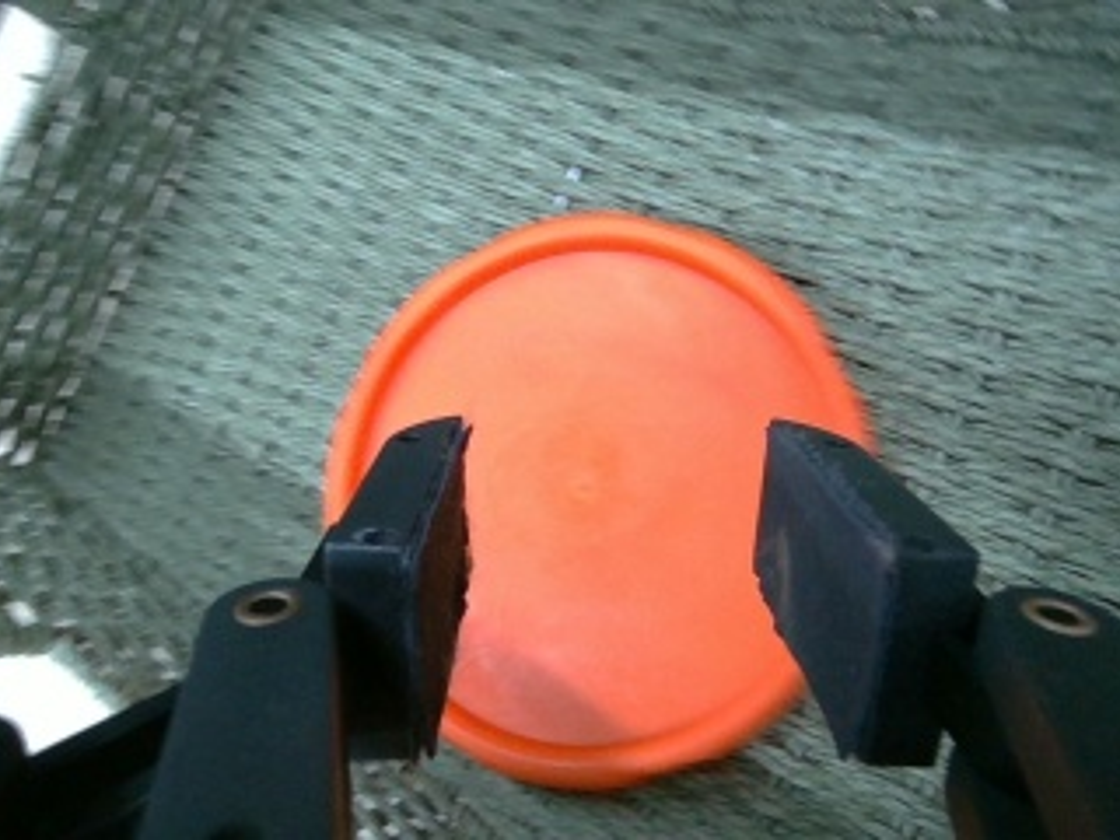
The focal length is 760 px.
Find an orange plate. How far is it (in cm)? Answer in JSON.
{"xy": [617, 344], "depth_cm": 20.5}
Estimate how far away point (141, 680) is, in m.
0.203
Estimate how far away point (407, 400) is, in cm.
22.5
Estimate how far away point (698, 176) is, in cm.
22.4
